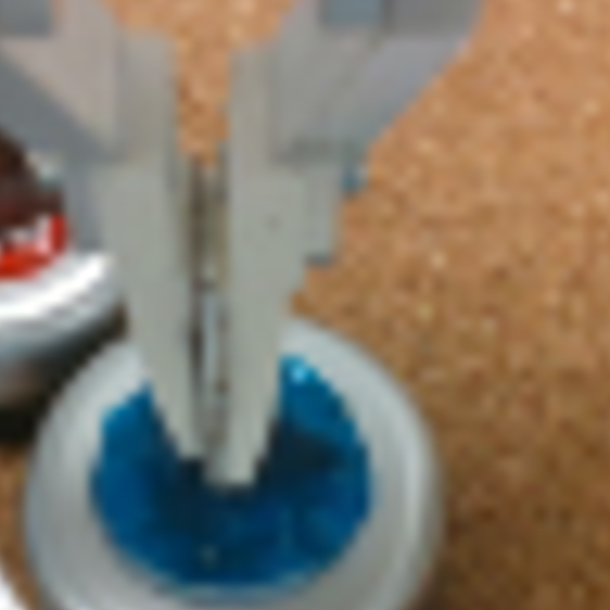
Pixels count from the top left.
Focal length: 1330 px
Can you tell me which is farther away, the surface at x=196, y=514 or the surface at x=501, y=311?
The surface at x=501, y=311.

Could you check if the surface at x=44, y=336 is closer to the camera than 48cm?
Yes.

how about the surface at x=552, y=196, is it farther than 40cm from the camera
No.

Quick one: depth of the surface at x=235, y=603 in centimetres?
Approximately 19.7cm.

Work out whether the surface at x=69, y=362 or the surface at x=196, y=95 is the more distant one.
The surface at x=196, y=95.

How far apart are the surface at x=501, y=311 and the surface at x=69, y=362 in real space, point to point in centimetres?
Approximately 8.8cm.

